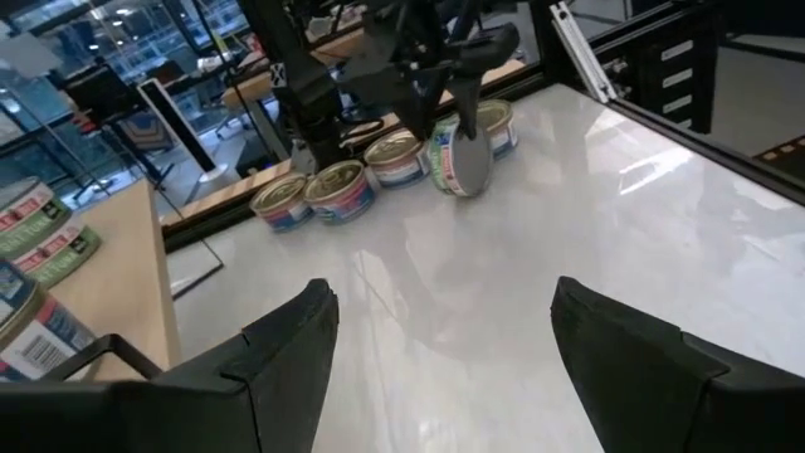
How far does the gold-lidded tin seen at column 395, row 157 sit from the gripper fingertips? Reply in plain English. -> The straight-line distance between the gripper tips and the gold-lidded tin seen at column 395, row 157 is 41.0 cm.
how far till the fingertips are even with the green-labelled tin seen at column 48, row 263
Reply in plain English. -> Ignoring sideways offset, the green-labelled tin seen at column 48, row 263 is ahead of the fingertips along the tool axis by 17.7 cm.
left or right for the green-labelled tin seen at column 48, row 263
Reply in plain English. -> To grasp the green-labelled tin seen at column 48, row 263, the jaws have to slide left.
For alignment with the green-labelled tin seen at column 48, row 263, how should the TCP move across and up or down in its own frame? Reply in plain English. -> The alignment correction needed for the green-labelled tin seen at column 48, row 263 in the gripper frame is 27.8 cm left and 7.0 cm down.
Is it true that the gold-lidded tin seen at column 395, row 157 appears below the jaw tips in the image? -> No.
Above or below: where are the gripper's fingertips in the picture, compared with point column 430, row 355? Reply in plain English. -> In the picture, the gripper's fingertips are above point column 430, row 355.
